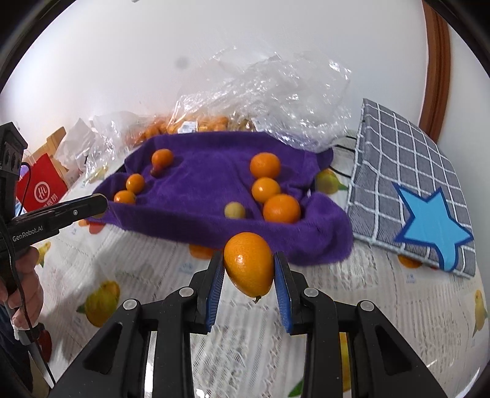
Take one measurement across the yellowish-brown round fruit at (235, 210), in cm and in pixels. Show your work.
True size ≈ 2.3 cm
Opposite edges: (224, 210), (245, 210)
Size in pixels = 245 - 224 = 21 px
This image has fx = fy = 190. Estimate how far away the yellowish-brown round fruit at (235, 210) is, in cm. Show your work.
Distance from the camera = focal length * true size / size in pixels = 190 * 2.3 / 21 = 20.8 cm
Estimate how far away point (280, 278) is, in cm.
9.1
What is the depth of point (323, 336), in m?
0.051
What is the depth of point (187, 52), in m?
0.358
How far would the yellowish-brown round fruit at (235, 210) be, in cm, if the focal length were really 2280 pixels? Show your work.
Distance from the camera = focal length * true size / size in pixels = 2280 * 2.3 / 21 = 249.7 cm
